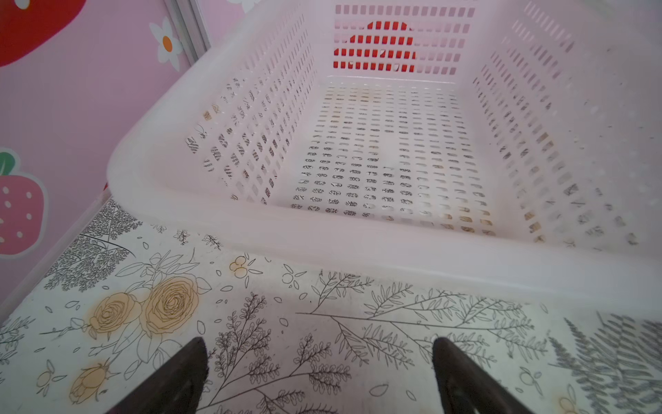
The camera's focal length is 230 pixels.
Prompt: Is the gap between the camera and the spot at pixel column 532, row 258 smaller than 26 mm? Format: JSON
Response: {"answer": false}

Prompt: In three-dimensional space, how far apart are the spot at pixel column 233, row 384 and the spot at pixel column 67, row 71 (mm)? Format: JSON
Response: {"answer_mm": 324}

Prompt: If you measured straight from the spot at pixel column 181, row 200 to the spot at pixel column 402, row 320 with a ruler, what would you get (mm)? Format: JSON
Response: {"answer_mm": 146}

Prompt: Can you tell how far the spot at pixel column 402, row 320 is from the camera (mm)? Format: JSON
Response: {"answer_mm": 156}

